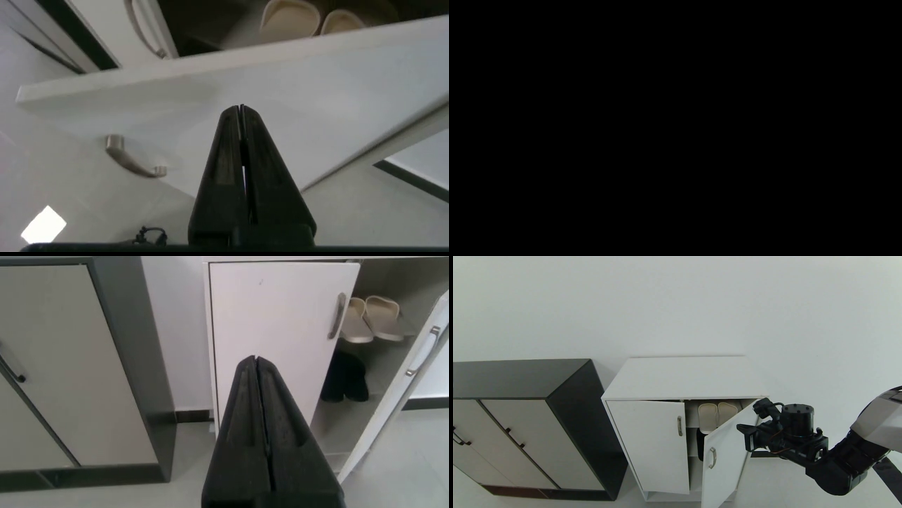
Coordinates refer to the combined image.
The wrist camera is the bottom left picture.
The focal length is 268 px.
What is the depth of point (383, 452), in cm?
113.3
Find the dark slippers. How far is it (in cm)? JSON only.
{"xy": [345, 377], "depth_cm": 78.8}
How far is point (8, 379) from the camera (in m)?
0.619
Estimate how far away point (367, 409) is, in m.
0.866
